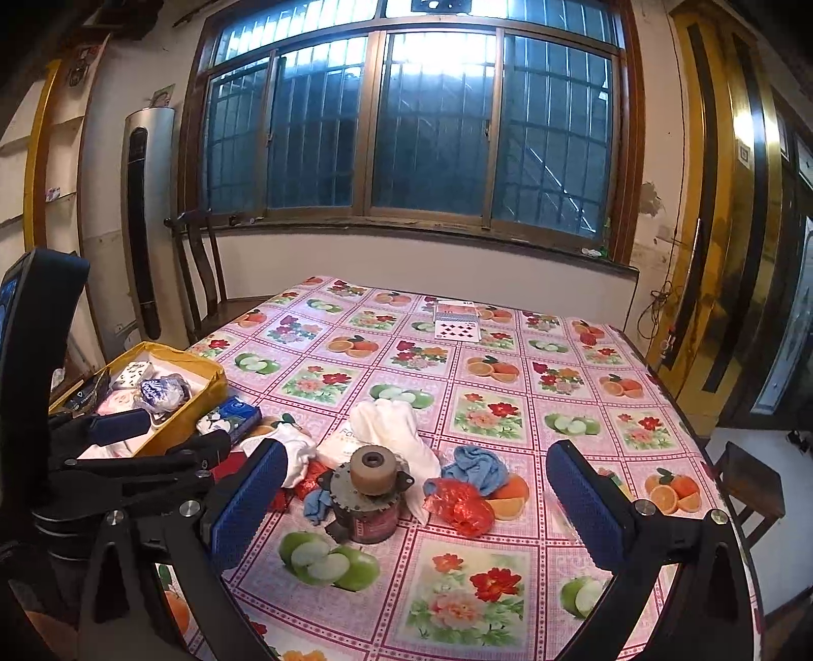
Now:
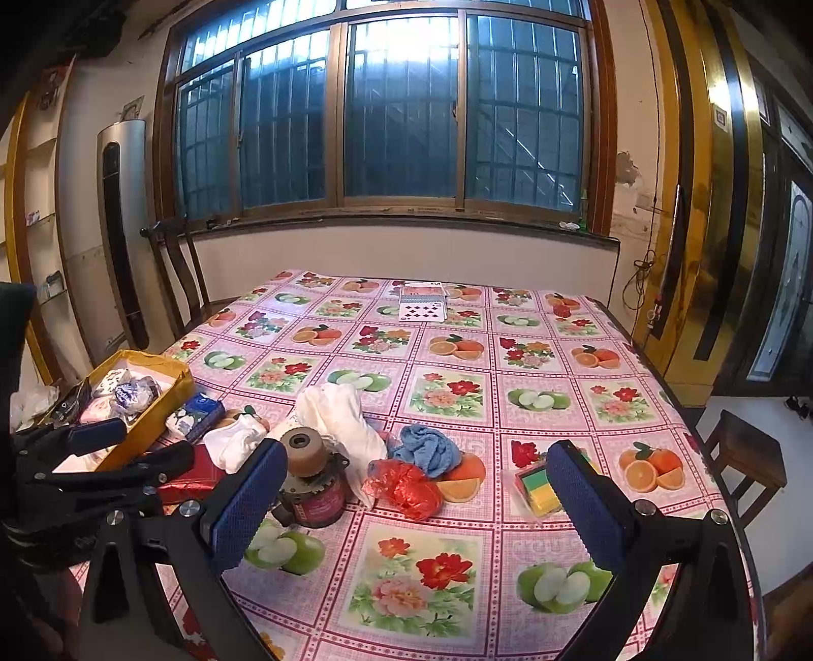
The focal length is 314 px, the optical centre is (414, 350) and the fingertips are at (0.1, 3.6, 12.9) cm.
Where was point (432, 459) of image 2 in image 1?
[485, 479]
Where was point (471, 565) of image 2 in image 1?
[520, 578]
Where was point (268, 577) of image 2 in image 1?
[320, 594]
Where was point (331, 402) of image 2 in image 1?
[386, 419]
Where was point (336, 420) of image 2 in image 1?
[394, 438]
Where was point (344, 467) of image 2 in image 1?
[408, 485]
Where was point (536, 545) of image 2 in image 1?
[576, 560]
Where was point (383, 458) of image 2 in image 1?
[439, 477]
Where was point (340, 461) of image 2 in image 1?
[404, 479]
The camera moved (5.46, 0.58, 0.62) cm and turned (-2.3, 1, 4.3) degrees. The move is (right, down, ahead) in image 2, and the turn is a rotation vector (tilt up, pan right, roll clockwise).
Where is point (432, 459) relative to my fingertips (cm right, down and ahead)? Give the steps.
Match in image 1: (485, 479)
Lens distortion: too large to triangulate
Estimated depth ≈ 27.7 cm
Right of the camera ≈ 1.7 cm
Down from the camera ≈ 10.1 cm
Offset = (right, down, depth) - fingertips = (1.7, 10.1, 27.7) - (0.1, 3.6, 12.9) = (1.6, 6.5, 14.8) cm
Between the fingers? no
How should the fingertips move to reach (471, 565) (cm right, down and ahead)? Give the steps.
Match in image 1: (520, 578)
Lens distortion: too large to triangulate
Estimated depth ≈ 20.6 cm
Right of the camera ≈ 4.6 cm
Down from the camera ≈ 17.3 cm
Offset = (right, down, depth) - fingertips = (4.6, 17.3, 20.6) - (0.1, 3.6, 12.9) = (4.5, 13.7, 7.7) cm
Between the fingers? no
